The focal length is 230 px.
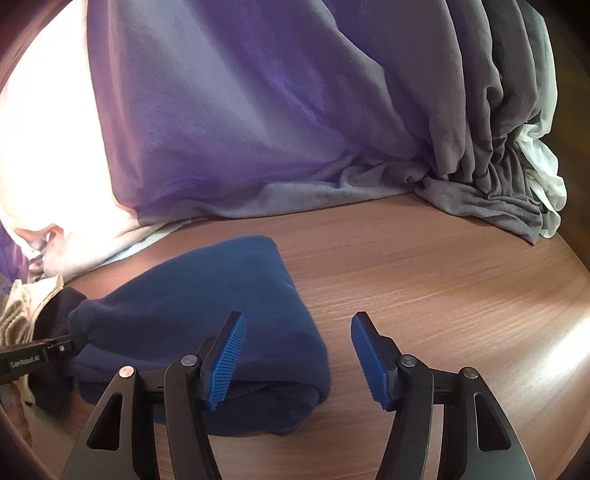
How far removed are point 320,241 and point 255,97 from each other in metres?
0.198

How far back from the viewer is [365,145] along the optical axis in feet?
1.012

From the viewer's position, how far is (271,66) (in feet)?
0.712

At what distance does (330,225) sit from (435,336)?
190mm

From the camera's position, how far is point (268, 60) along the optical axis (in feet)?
0.680

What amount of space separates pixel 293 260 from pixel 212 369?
19.3 cm

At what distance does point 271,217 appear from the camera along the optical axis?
0.330m

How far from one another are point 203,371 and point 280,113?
0.957ft

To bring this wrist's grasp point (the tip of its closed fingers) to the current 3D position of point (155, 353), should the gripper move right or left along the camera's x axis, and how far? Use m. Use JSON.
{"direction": "left", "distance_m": 0.112}

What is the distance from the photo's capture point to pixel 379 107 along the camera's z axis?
22.3 centimetres

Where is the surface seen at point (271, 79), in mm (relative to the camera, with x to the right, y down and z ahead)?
(-39, -222, 232)

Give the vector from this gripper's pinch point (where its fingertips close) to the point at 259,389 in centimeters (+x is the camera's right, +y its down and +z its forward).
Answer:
(-3.0, 5.9, 0.6)

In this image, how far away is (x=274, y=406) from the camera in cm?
13.4

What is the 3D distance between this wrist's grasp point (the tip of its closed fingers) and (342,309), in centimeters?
8.5

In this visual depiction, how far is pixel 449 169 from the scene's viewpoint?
0.261 metres

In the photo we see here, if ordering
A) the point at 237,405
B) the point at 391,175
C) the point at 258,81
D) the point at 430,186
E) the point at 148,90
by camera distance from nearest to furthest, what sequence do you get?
the point at 237,405 < the point at 148,90 < the point at 258,81 < the point at 430,186 < the point at 391,175

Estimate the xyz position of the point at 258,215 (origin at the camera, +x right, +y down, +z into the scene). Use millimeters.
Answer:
(-63, -54, 330)

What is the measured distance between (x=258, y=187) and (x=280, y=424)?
0.299 m

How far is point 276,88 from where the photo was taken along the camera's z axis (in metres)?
0.242

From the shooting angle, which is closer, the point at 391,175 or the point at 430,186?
the point at 430,186

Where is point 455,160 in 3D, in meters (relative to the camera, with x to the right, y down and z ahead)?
(0.215, -0.126, 0.246)

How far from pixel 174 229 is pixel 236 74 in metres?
0.262

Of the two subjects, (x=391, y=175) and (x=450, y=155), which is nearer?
(x=450, y=155)

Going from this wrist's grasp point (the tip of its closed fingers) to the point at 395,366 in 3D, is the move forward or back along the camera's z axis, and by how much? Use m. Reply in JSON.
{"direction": "back", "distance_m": 0.059}

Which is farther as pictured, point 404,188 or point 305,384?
point 404,188

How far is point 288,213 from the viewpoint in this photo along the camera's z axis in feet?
1.079

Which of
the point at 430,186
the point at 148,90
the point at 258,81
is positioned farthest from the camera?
the point at 430,186
